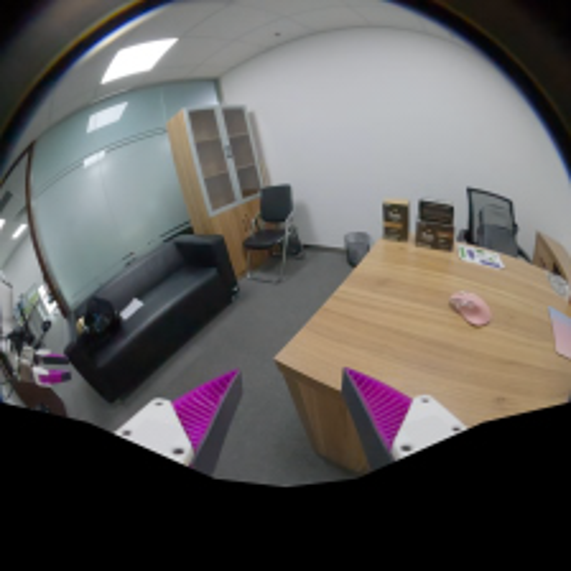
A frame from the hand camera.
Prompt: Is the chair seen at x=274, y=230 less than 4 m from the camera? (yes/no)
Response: yes

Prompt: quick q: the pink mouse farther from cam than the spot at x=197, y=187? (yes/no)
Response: no

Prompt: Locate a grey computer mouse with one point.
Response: I can't tell, because I don't see any grey computer mouse.

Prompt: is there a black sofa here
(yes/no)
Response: yes

